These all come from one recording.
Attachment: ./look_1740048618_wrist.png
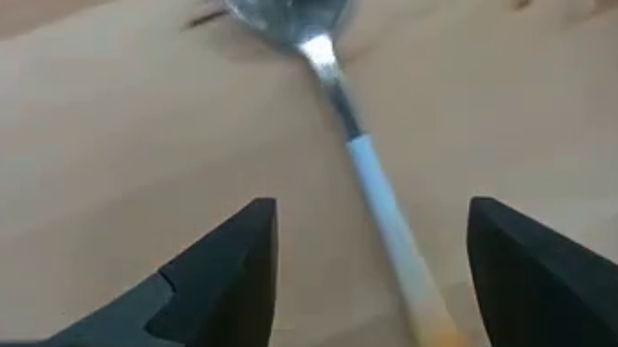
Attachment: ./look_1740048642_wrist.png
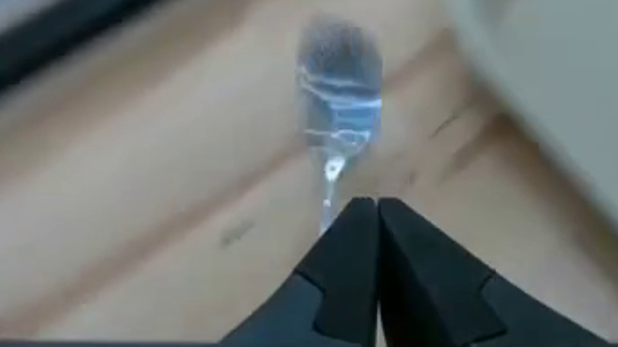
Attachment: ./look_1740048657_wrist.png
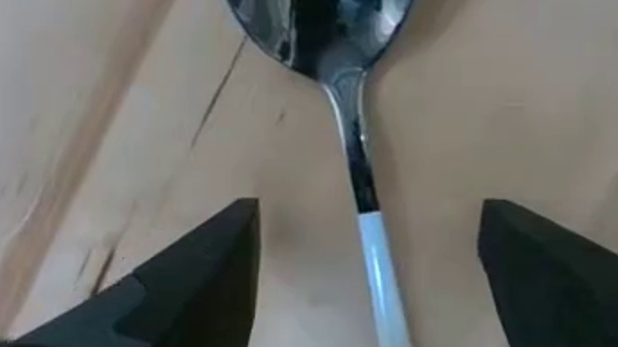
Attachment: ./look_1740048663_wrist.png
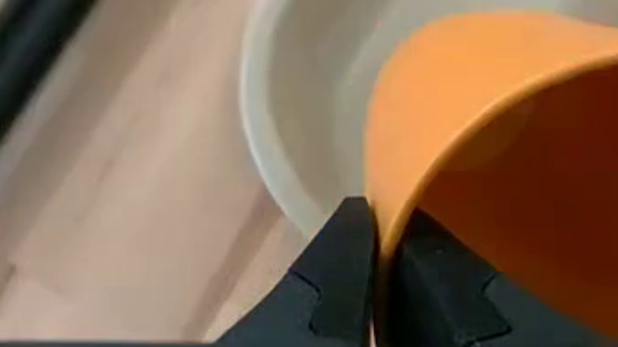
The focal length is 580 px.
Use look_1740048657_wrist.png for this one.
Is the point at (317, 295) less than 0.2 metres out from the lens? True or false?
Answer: True
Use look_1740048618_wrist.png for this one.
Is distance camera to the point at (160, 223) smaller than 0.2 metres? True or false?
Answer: True
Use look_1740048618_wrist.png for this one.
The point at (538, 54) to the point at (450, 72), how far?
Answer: Close to 0.020 metres.
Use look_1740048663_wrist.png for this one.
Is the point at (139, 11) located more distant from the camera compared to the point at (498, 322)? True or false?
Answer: True
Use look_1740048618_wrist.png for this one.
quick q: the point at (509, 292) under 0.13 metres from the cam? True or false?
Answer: True
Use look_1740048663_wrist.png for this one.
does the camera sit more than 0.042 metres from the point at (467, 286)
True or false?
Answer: True
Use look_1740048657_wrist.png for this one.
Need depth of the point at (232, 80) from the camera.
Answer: Estimated at 0.092 metres.
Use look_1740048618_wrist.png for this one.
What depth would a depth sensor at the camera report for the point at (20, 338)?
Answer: About 0.120 metres.
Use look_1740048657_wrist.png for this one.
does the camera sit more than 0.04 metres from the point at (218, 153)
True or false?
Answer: True
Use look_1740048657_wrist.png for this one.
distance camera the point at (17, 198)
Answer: Close to 0.102 metres.
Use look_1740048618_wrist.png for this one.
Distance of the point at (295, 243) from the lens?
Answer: Maybe 0.121 metres.
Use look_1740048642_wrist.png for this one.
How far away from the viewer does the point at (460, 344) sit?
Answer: Maybe 0.061 metres.
